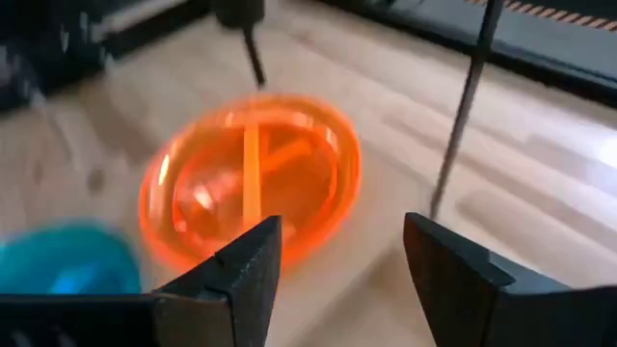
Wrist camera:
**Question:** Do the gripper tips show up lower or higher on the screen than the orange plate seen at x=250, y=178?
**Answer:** The gripper tips are lower in the photo.

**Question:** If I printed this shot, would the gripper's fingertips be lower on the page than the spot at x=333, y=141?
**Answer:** Yes.

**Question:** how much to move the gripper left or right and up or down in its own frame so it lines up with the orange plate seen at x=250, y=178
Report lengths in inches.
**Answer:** The alignment correction needed for the orange plate seen at x=250, y=178 in the gripper frame is 2.2 in to the left and 1.1 in down.

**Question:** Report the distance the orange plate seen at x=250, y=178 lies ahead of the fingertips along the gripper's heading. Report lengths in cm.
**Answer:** 11.7 cm forward.

